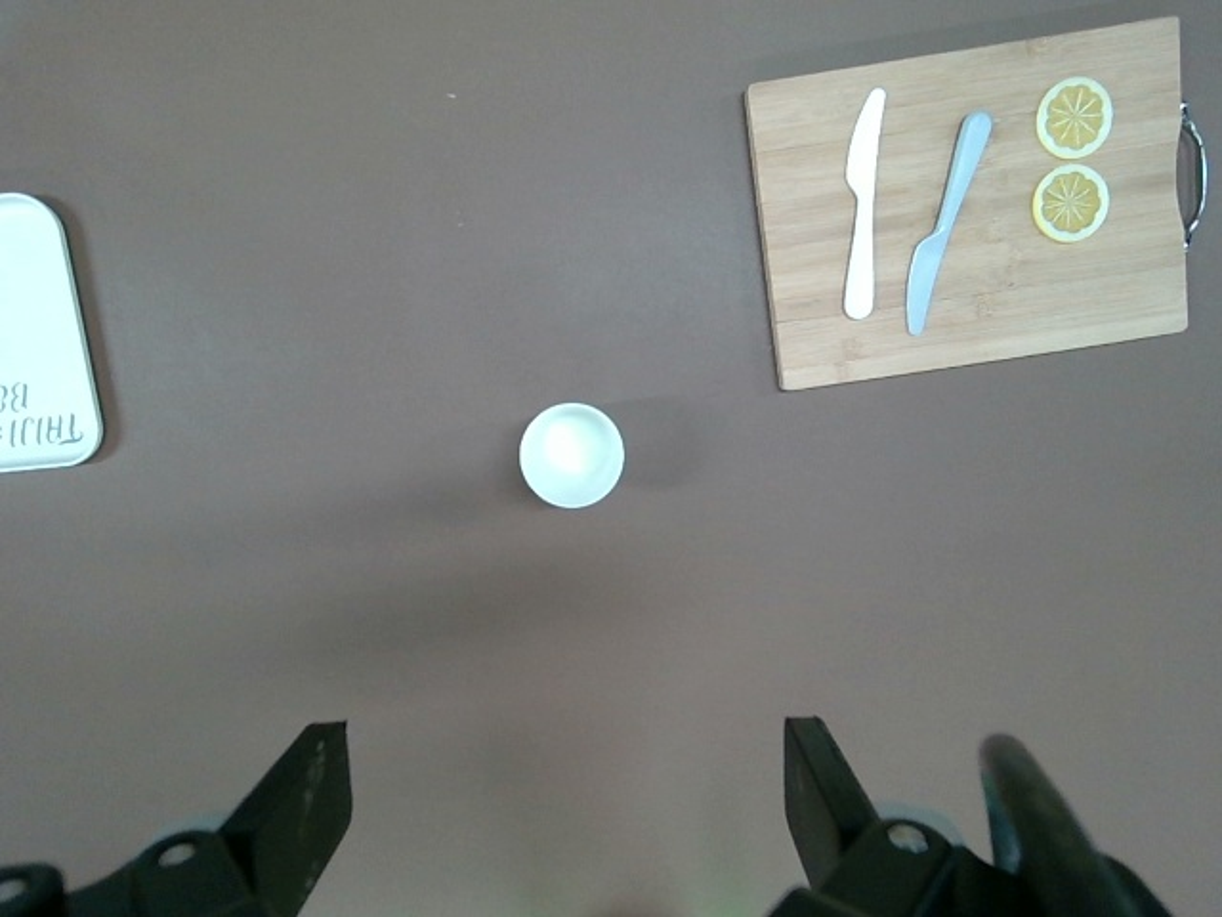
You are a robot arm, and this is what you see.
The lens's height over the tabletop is six hundred eleven millimetres.
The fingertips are four hundred fifty-seven millimetres off the tabletop.
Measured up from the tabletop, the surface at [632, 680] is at zero millimetres.
